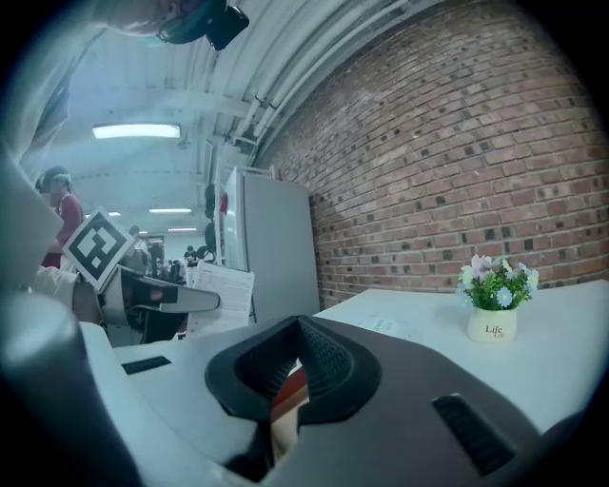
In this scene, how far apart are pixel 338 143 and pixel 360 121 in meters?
0.21

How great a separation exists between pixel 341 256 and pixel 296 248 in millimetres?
298

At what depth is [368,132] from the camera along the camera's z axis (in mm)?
681

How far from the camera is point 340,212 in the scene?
2.975 ft

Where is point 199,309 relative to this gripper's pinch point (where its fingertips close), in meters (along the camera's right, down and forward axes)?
(-0.122, 0.028, 0.039)

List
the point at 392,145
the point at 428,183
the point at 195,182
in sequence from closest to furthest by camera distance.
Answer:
1. the point at 428,183
2. the point at 392,145
3. the point at 195,182

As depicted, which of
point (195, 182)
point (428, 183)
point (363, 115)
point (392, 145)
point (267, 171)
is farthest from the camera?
point (195, 182)

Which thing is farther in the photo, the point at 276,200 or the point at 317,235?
the point at 317,235

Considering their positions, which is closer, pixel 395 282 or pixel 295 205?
pixel 395 282

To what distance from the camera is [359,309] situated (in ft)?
1.70

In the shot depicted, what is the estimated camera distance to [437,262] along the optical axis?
19.38 inches

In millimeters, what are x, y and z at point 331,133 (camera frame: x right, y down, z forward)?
(207, -815, 894)

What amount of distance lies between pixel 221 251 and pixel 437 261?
139.6 cm

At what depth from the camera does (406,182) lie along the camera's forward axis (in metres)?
0.57

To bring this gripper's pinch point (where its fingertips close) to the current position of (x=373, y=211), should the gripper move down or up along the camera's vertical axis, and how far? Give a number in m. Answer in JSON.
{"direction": "up", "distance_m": 0.231}

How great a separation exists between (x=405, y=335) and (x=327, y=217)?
0.85 m

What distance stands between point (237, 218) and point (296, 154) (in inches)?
36.35

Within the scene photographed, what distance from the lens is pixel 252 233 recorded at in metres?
0.77

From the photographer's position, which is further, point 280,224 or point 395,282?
point 280,224

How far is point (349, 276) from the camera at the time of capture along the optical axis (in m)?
0.88

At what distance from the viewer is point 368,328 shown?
0.944 feet

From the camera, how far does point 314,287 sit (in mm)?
989

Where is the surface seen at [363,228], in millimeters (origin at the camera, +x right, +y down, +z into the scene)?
(346, -88, 782)

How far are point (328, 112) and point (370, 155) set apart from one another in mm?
589

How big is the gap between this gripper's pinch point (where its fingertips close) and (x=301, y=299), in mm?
864

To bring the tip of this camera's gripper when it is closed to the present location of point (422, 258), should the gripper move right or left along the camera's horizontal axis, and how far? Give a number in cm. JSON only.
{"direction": "right", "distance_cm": 55.0}

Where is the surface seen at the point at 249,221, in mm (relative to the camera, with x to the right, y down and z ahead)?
(-298, -128, 763)
